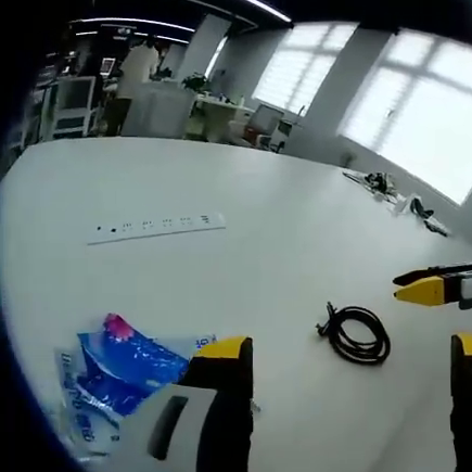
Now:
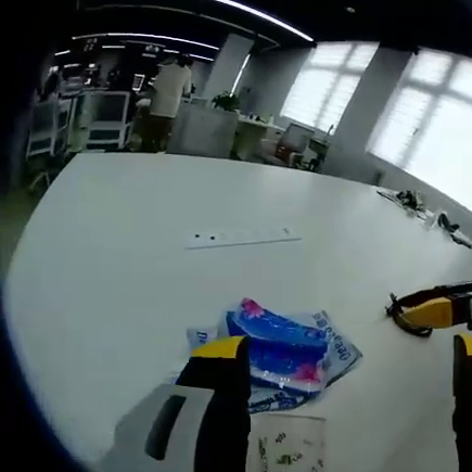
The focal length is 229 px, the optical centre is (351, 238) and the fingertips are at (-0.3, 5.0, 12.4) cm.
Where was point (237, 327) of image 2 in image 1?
[90, 355]
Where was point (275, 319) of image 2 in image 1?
[145, 345]
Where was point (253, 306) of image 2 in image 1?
[120, 325]
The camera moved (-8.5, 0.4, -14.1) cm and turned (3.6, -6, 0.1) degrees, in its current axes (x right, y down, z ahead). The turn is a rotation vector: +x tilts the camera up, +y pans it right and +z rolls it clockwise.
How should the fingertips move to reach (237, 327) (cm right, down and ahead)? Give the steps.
Same point in image 1: (90, 355)
Lens distortion: too large to triangulate
Depth by eye ≈ 22.6 cm
Right of the camera ≈ -13.2 cm
Down from the camera ≈ 10.3 cm
Offset = (right, down, depth) − fingertips = (-13.2, 10.3, 22.6) − (-0.3, 5.0, 12.4) = (-12.9, 5.3, 10.2) cm
Would closing now pinch that exact spot? no
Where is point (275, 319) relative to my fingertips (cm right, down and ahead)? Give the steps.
Same point in image 1: (145, 345)
Lens distortion: too large to triangulate
Depth by eye ≈ 29.4 cm
Right of the camera ≈ -10.7 cm
Down from the camera ≈ 11.3 cm
Offset = (right, down, depth) − fingertips = (-10.7, 11.3, 29.4) − (-0.3, 5.0, 12.4) = (-10.4, 6.3, 17.0) cm
Would closing now pinch that exact spot? no
